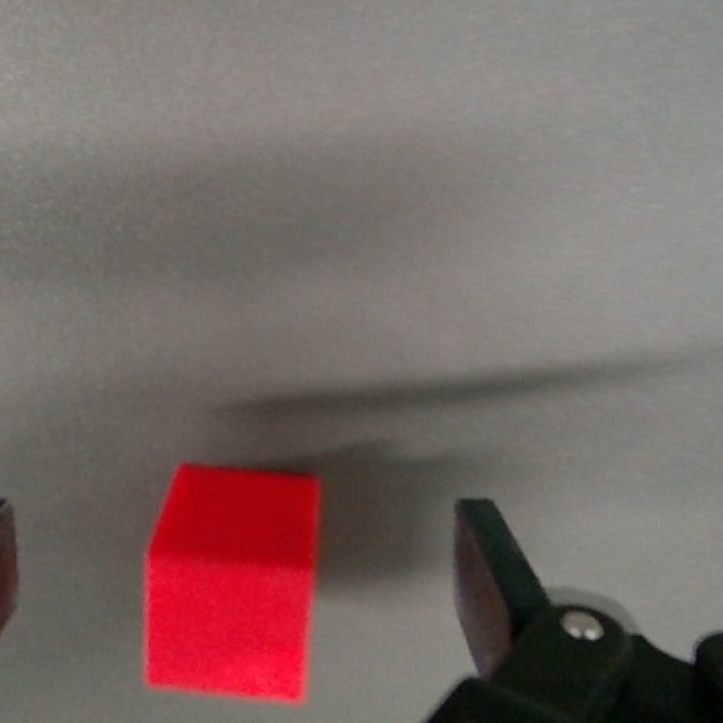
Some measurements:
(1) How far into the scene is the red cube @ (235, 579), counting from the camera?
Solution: Depth: 6.0 inches.
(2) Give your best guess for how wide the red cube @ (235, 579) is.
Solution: Approximately 1.3 inches.
